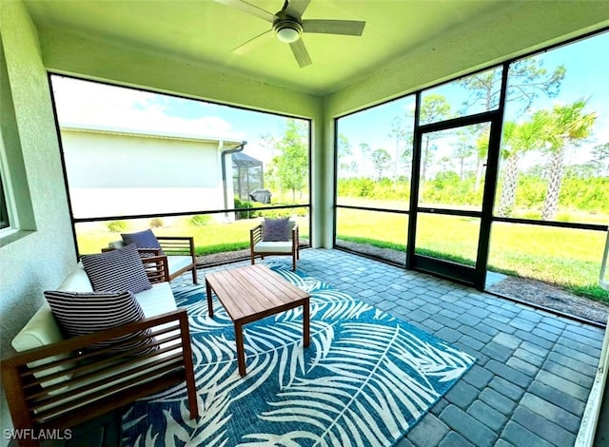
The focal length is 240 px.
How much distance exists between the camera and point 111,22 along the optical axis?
2.52m

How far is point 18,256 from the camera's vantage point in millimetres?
1627

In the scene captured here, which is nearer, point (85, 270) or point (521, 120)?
point (85, 270)

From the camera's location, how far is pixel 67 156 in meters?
3.03

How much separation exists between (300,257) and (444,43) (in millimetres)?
3706

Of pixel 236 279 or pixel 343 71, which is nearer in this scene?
pixel 236 279

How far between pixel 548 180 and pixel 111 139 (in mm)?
5460

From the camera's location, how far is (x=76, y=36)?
2740 millimetres

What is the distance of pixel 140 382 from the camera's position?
4.25 feet

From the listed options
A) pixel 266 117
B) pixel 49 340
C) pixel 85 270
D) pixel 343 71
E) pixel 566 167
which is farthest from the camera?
pixel 266 117

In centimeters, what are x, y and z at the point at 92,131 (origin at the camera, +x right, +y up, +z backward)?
(-281, 122, -324)

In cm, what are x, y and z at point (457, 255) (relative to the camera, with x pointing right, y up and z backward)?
(208, -43, -333)

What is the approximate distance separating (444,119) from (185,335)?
12.4 feet

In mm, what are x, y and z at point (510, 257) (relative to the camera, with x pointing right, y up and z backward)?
(2663, -437, -3160)

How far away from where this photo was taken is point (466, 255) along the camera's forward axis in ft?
10.6

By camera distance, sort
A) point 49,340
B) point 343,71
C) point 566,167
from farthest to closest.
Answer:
point 343,71 > point 566,167 > point 49,340

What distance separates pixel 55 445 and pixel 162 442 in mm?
568

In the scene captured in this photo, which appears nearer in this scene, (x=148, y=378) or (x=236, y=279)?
(x=148, y=378)

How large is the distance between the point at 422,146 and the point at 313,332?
2.99m

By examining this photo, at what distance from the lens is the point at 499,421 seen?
1.40 m

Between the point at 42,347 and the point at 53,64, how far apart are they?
10.6 ft

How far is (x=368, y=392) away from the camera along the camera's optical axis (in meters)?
1.61

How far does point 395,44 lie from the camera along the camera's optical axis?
2982 mm
